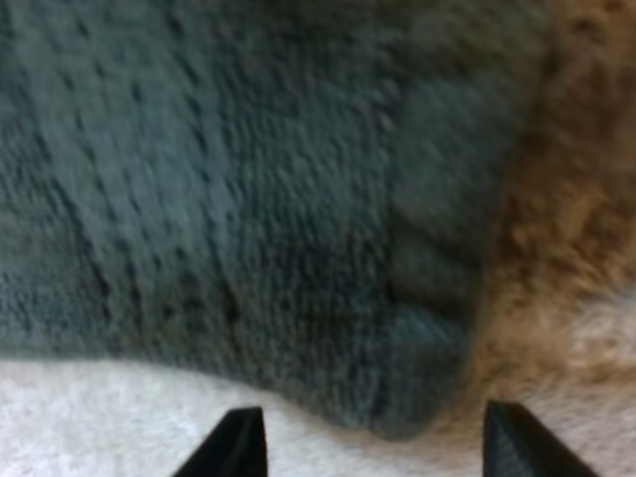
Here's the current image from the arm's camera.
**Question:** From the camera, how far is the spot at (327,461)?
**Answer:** 5.7 inches from the camera.

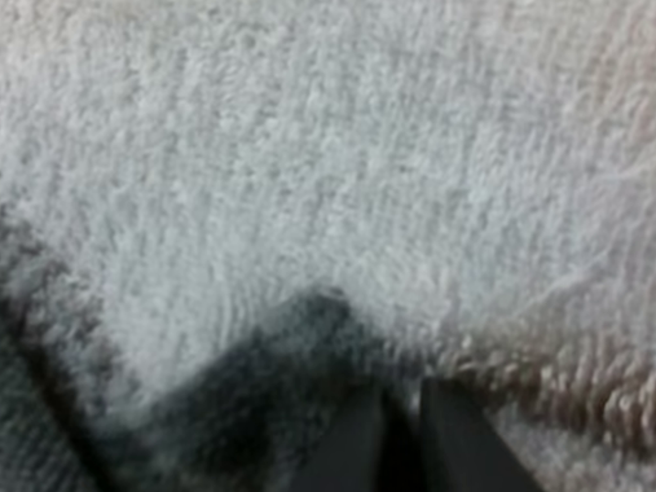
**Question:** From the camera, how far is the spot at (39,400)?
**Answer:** 5.6 inches from the camera.

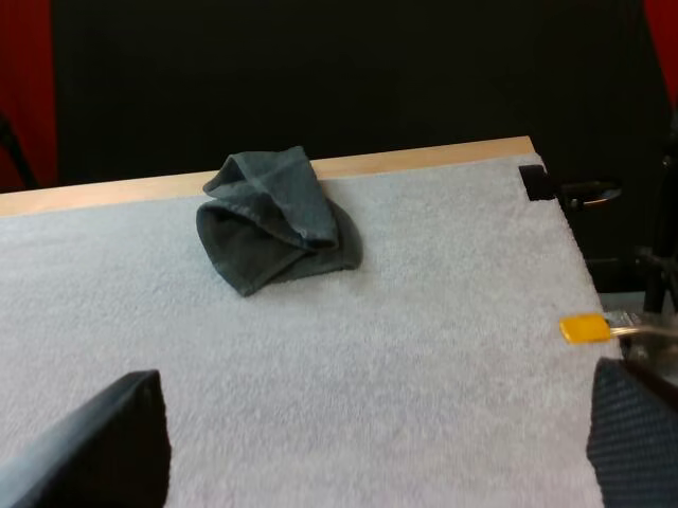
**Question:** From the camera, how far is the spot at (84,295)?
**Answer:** 24.9 inches from the camera.

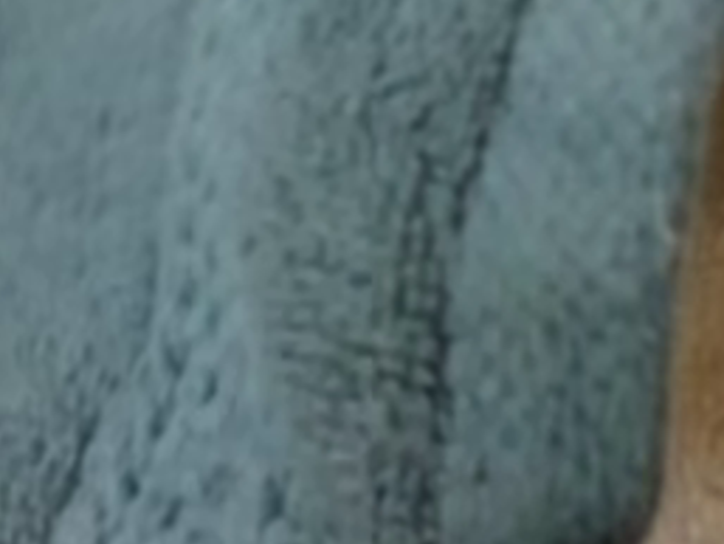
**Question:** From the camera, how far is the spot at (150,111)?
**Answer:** 5.8 inches from the camera.

